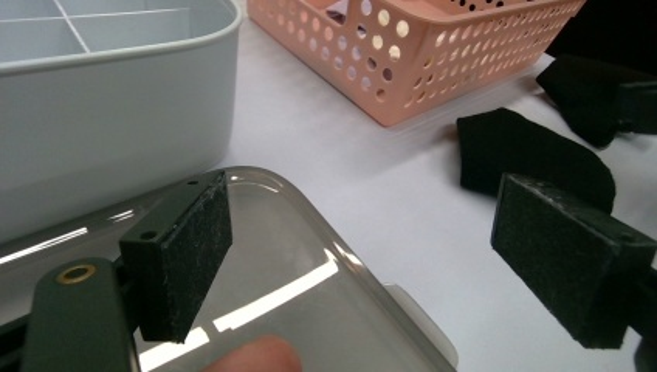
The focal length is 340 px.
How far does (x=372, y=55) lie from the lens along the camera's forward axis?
0.22 meters

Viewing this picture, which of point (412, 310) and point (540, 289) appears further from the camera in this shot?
point (412, 310)

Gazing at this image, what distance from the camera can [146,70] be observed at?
0.391 feet

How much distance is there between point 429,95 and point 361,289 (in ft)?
0.54

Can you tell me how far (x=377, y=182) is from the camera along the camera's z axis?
0.681 feet

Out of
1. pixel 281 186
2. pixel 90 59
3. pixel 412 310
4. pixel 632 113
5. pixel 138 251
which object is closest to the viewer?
pixel 138 251

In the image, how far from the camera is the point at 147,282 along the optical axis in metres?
0.07

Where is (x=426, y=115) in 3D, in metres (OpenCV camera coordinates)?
(0.078, -0.056, 0.268)

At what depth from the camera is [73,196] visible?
0.14m

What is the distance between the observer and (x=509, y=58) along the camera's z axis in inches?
12.13

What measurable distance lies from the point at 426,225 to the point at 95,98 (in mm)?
166

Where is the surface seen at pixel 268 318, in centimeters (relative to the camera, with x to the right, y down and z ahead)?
(-2.5, 5.5, 13.8)

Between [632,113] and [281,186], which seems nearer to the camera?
[281,186]

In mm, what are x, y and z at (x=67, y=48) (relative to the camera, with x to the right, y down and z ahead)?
(-128, -67, 164)

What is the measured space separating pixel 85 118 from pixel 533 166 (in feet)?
0.82

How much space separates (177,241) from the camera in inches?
2.68

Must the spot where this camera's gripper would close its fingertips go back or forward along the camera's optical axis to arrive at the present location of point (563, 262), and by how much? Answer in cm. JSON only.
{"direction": "back", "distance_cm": 3.9}

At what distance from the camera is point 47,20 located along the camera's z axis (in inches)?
6.00

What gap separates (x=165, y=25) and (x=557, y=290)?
0.21 metres

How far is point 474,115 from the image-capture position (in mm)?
264

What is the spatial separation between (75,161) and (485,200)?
21.8 centimetres

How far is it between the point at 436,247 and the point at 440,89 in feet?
0.43

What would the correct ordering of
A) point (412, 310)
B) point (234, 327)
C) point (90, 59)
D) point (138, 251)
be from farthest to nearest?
point (412, 310)
point (234, 327)
point (90, 59)
point (138, 251)

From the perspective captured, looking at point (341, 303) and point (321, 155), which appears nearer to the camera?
point (341, 303)

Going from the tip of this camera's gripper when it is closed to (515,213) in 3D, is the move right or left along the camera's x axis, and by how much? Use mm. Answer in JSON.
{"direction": "right", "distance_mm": 40}

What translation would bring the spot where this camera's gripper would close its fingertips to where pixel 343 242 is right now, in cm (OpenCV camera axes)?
(-0.2, 2.1, 5.7)

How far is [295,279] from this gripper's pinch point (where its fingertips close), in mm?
57
